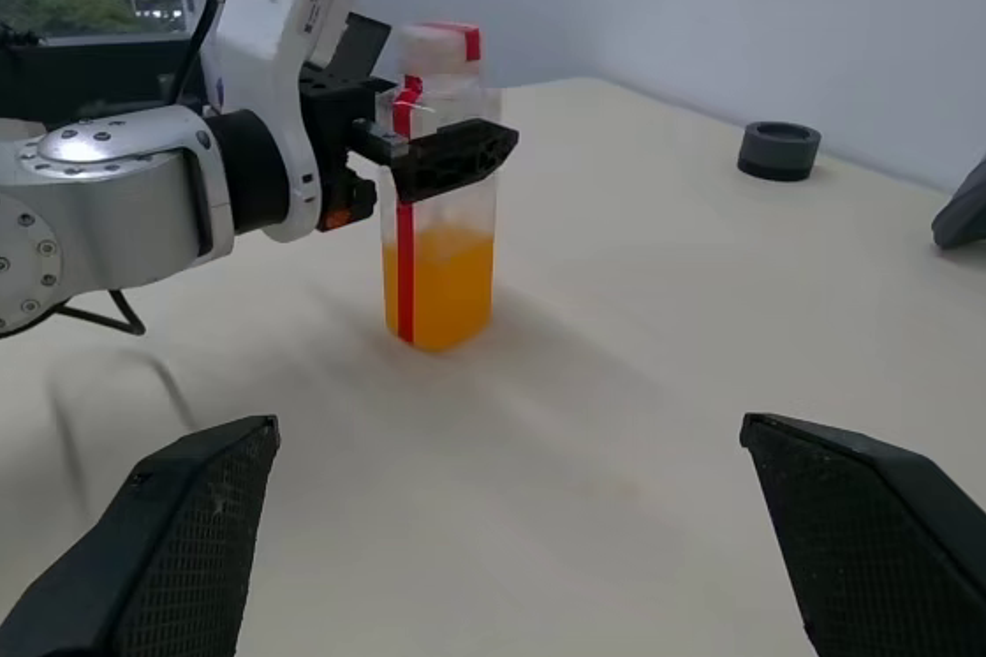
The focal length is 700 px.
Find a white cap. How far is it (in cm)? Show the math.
Pixel: (434, 48)
Edges: (401, 51), (480, 46)
Span in pixels = sqrt((480 - 401)^2 + (51 - 46)^2) = 79 px
Actual span ≈ 3.4 cm
Distance from the camera = focal length * actual span / span in pixels = 700 * 3.4 / 79 = 30.1 cm
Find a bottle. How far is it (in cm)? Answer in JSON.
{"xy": [437, 242], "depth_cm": 35.1}
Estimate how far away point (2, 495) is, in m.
0.29
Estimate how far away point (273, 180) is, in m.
0.29
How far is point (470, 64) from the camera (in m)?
0.30
